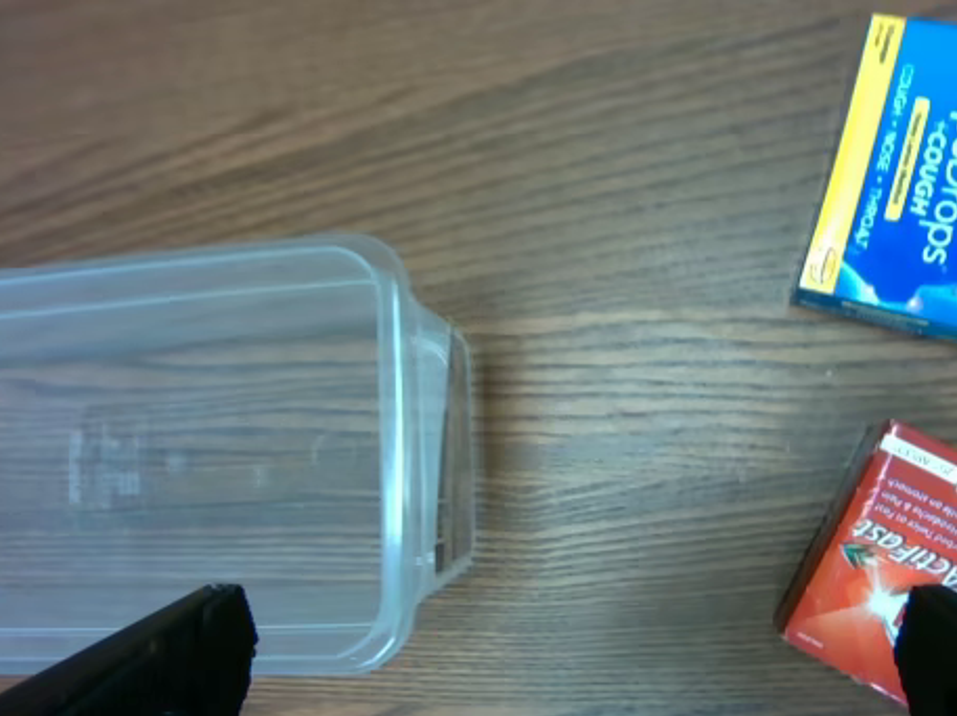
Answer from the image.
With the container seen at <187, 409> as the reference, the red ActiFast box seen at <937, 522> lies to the right in the picture.
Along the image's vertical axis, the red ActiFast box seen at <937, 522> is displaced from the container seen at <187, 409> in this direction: down.
